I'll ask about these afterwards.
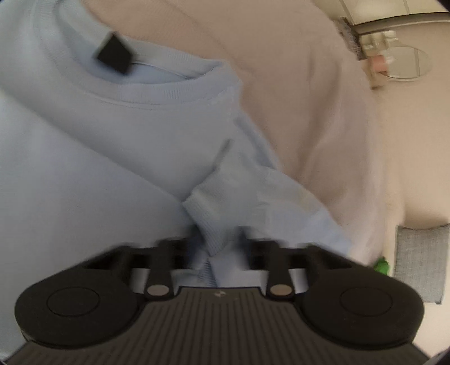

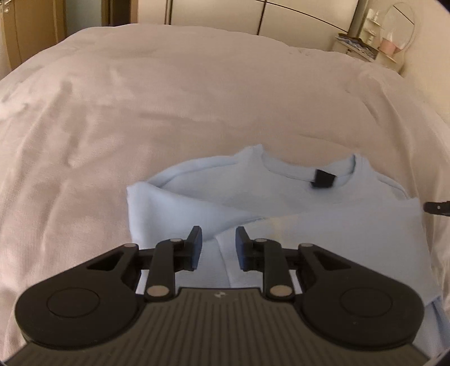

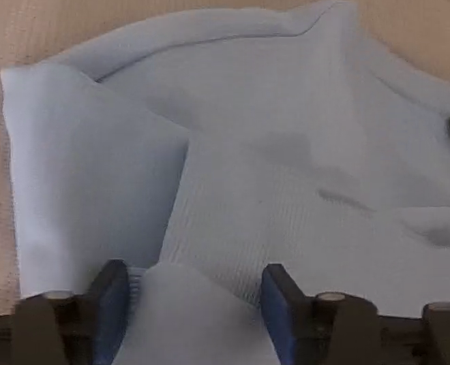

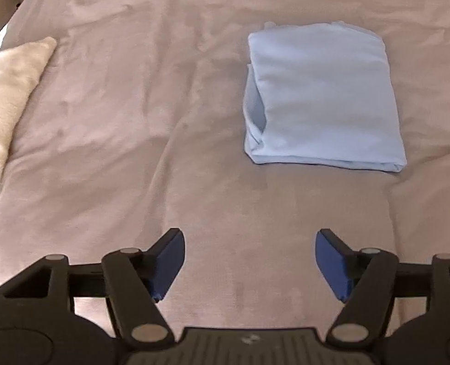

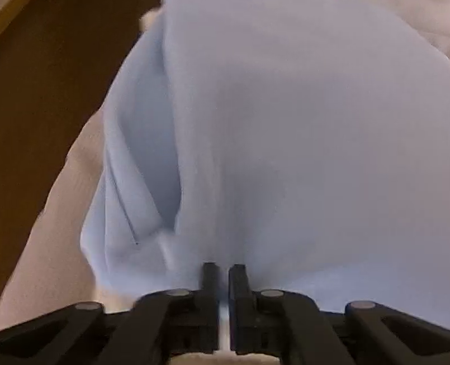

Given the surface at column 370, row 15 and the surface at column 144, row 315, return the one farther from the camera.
surface at column 370, row 15

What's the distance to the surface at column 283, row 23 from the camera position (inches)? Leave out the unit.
10.0

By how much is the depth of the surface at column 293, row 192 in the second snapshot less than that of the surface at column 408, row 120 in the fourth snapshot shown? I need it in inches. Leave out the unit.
9.5

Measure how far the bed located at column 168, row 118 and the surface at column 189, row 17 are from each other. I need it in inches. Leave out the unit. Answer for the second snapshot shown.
64.5

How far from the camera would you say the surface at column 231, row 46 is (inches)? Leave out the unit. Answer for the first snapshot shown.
8.0

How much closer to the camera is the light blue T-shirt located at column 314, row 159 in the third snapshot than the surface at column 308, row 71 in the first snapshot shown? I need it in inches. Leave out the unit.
5.2

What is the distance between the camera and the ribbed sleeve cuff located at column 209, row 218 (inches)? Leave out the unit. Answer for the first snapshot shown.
6.3

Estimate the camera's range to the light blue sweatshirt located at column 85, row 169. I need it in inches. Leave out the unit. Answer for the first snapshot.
4.7

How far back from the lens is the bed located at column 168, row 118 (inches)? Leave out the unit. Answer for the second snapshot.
10.9

